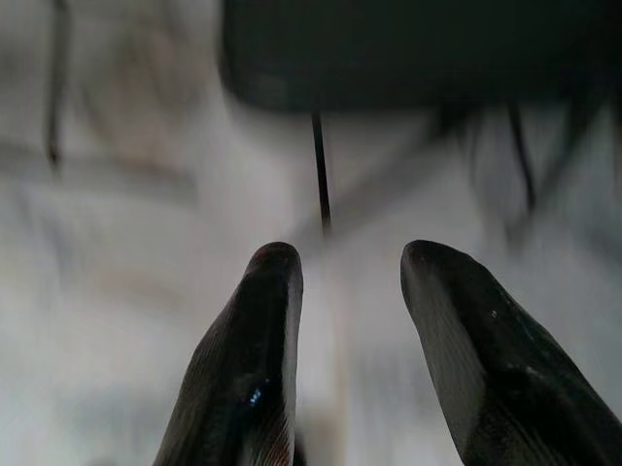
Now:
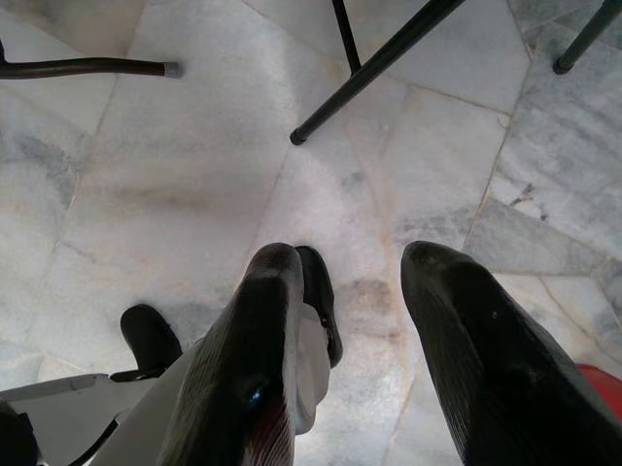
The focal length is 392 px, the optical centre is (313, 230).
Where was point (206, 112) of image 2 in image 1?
[205, 221]
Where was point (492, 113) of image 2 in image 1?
hidden
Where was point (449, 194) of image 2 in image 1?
[405, 338]
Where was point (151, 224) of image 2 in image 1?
[126, 309]
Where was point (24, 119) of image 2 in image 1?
[53, 196]
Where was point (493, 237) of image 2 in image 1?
hidden
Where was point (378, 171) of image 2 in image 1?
[343, 303]
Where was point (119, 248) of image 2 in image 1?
[89, 325]
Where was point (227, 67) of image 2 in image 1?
[233, 189]
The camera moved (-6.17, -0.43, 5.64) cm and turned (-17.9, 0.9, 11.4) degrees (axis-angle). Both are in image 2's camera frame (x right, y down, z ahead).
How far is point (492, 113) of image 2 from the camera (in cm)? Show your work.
Match in image 1: hidden, so can't triangulate
Depth: about 62.8 cm
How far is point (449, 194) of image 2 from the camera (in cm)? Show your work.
Match in image 1: (405, 338)
Lens distortion: small
Corrected for the turn = (405, 338) rotated by (17.9, -0.9, -11.4) degrees = (403, 195)
Parallax in x = 403 - 449 = -46 px
Pixels from centre = 403 - 313 = 90 px
Depth = (focal length * move right - pixels from centre * move ahead) / parallax = (392 * (-6.17) - 90 * 5.64) / (-46) = (-2418.64 - 507.6) / (-46) = -2926.24 / (-46) = 63.6 cm
